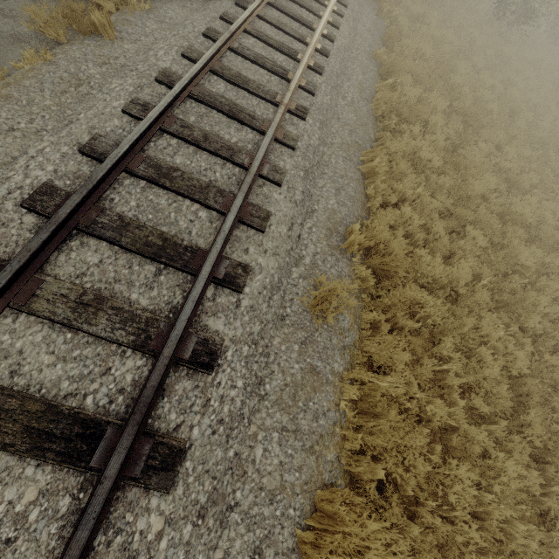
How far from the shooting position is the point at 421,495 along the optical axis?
353cm

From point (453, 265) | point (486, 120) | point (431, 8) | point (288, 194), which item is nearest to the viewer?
point (288, 194)

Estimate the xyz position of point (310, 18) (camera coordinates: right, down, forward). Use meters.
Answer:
(0.86, -7.20, 7.71)

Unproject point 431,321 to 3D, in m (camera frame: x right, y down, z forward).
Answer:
(2.58, 0.72, 4.74)

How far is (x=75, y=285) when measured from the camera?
2771 mm

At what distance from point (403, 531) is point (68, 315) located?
445 cm

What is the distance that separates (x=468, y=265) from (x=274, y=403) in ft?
17.0

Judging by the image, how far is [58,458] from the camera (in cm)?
219

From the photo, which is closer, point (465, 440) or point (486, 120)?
point (465, 440)

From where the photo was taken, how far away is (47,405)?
90.8 inches

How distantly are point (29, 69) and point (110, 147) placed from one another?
81.3 inches

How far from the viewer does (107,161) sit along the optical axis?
130 inches

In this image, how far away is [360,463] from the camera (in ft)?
11.3

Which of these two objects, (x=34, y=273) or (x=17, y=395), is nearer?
(x=17, y=395)

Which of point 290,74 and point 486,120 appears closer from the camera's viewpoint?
point 290,74

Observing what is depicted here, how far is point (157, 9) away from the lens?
570 centimetres

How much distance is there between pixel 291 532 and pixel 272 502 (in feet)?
1.02

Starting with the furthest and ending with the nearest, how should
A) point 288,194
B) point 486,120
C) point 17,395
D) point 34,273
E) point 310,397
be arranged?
point 486,120 > point 288,194 > point 310,397 > point 34,273 > point 17,395

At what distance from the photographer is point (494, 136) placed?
947 cm

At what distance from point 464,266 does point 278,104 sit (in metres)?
4.88

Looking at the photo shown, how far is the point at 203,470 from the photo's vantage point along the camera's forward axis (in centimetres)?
253

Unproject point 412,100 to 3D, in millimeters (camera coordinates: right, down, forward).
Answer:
(3824, -5127, 8023)

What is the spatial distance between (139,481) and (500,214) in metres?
9.21
